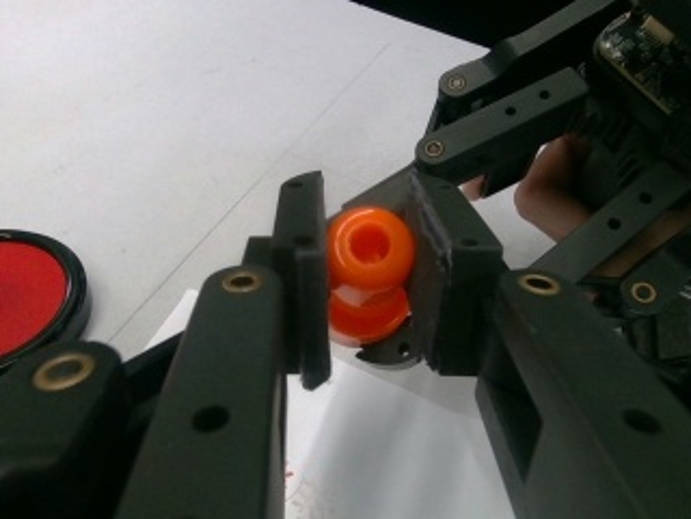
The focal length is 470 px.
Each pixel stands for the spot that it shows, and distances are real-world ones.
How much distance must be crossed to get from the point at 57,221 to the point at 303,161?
131 mm

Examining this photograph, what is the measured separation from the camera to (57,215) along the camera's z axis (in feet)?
0.696

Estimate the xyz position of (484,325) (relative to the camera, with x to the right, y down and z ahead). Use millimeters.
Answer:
(22, 10, 75)

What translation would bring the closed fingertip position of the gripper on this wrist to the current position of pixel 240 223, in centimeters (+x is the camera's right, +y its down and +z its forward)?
(-5.4, -1.3, 12.3)

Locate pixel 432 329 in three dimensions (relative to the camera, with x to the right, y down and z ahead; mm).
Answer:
(15, 12, 82)

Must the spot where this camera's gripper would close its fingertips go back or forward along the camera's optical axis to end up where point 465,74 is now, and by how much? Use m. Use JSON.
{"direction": "forward", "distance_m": 0.027}

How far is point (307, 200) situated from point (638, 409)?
0.189 feet

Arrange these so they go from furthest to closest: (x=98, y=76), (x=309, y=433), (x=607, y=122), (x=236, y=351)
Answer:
1. (x=98, y=76)
2. (x=309, y=433)
3. (x=607, y=122)
4. (x=236, y=351)

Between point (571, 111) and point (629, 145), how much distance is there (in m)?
0.018

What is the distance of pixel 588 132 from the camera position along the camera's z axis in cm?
13.7

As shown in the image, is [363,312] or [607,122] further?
[607,122]

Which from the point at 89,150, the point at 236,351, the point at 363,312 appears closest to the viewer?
the point at 236,351

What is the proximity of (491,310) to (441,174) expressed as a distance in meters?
0.067

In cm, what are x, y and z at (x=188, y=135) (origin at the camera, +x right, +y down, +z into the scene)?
(-9.1, -7.2, 26.8)

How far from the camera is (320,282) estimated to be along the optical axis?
0.073 m

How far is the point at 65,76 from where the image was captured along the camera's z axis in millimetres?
282

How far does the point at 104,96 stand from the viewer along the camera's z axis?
27.7 cm

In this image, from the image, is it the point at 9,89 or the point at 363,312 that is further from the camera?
the point at 9,89

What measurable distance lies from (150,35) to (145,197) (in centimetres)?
17.2

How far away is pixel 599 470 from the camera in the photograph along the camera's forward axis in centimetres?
4.5

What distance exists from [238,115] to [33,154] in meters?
0.114

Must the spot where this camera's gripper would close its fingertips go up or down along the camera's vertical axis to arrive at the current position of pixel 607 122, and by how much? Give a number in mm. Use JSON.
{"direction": "up", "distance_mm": 33}

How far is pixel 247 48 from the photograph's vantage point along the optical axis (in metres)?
0.346

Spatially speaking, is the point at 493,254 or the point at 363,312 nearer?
the point at 493,254

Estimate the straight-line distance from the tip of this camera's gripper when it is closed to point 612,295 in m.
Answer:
0.064

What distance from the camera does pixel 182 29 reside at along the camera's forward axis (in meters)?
0.348

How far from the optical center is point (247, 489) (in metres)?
0.040
